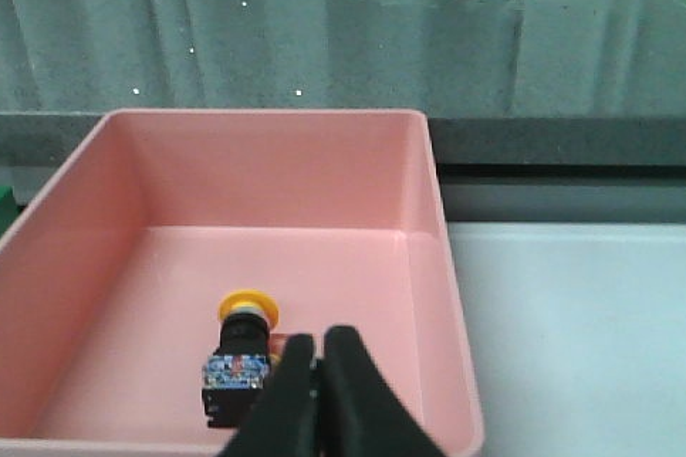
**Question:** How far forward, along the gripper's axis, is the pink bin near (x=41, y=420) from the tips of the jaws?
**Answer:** About 22.3 cm

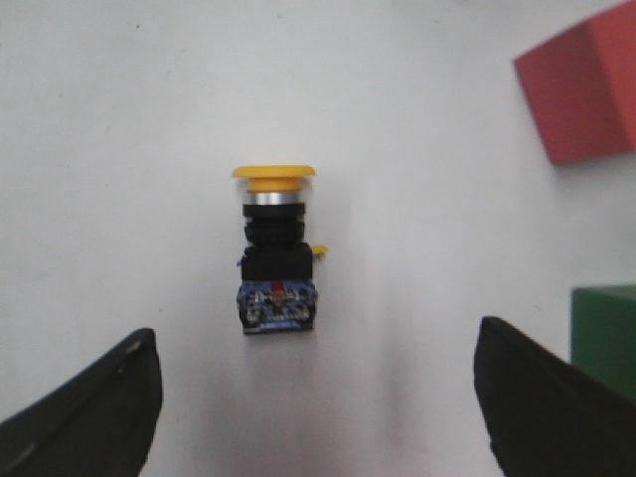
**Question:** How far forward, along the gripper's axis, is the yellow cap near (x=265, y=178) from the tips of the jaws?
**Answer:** About 10.3 cm

